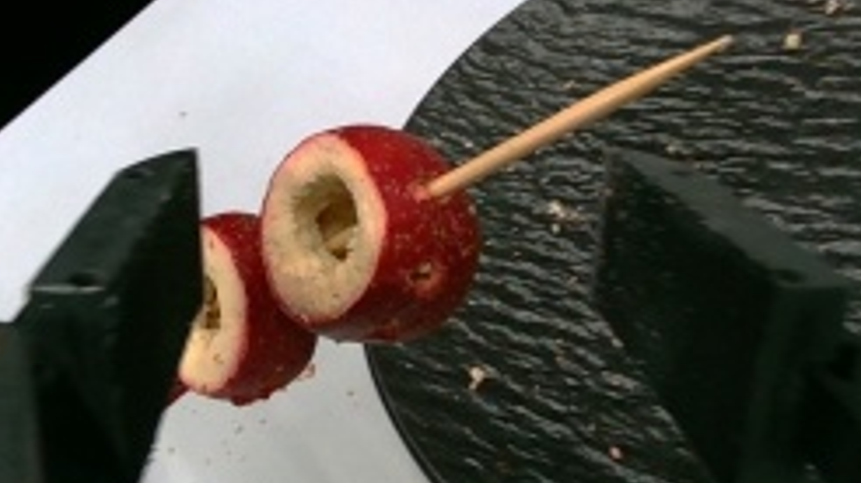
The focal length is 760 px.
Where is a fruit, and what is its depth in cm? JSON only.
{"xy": [372, 246], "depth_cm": 10.8}
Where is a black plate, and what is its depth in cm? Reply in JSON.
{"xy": [855, 131], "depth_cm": 18.2}
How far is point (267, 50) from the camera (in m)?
0.390
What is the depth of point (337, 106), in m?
0.323
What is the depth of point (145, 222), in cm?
8.2
